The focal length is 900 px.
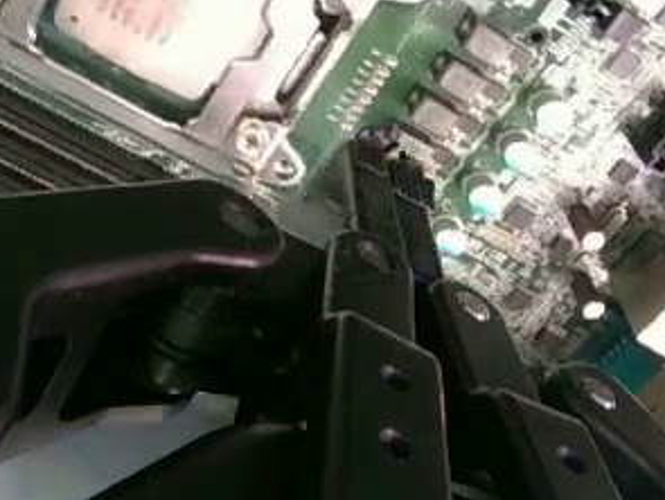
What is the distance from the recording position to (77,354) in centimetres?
9.6

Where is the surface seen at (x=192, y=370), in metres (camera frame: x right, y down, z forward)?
(-0.017, 0.015, 0.110)

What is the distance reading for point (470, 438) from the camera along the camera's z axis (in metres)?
0.11

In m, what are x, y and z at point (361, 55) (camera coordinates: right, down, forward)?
(0.007, -0.046, 0.210)

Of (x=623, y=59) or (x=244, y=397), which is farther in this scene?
(x=623, y=59)

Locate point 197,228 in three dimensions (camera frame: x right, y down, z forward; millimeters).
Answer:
(-16, -3, 107)

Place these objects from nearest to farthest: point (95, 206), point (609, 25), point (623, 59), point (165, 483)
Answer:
point (165, 483), point (95, 206), point (609, 25), point (623, 59)

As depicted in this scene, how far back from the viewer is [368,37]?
0.21 meters

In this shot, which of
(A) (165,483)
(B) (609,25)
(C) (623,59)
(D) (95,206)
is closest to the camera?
(A) (165,483)

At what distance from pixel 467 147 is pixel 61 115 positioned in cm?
10.0

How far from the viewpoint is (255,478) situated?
0.276 ft

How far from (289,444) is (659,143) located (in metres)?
0.15

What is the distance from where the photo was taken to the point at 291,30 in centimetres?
20.0

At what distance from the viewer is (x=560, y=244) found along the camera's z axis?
0.780 ft

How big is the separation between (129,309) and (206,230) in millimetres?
13

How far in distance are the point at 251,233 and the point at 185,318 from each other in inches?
0.55

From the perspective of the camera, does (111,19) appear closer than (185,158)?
Yes

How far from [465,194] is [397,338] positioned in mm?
127

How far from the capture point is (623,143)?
223 millimetres

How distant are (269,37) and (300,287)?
0.10 metres

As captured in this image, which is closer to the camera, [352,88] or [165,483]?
[165,483]

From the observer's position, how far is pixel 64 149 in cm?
22.1

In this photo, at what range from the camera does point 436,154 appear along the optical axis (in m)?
0.22
